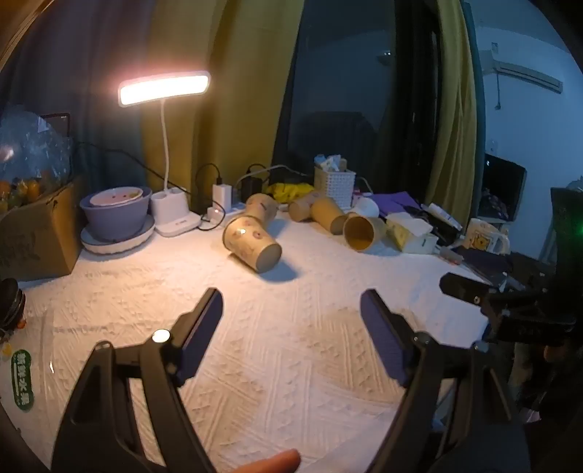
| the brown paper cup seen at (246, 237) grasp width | 5.9 cm |
